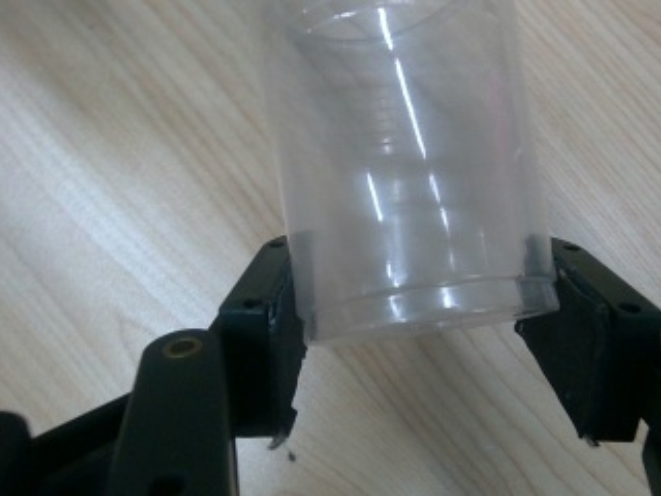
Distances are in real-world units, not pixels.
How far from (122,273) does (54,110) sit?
0.191ft

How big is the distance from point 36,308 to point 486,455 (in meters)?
0.155

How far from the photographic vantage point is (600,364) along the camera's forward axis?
68 millimetres

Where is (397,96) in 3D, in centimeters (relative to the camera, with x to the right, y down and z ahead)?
(1.1, -2.5, 7.4)

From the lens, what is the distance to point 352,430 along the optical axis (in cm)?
14.9

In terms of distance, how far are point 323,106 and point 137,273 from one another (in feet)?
0.332

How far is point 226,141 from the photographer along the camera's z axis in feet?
0.508

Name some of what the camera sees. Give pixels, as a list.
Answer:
- single clear cup (405, 176)

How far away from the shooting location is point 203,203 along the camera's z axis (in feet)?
0.503

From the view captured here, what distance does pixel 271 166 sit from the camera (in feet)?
0.506

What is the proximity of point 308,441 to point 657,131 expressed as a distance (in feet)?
0.550

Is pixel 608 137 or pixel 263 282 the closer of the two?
pixel 263 282

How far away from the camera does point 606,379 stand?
0.225 ft

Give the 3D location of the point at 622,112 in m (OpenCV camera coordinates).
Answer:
(0.108, -0.050, 0.156)

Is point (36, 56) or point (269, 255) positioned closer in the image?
point (269, 255)

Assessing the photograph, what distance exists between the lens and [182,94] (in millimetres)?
156

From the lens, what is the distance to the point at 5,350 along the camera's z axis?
0.151 m
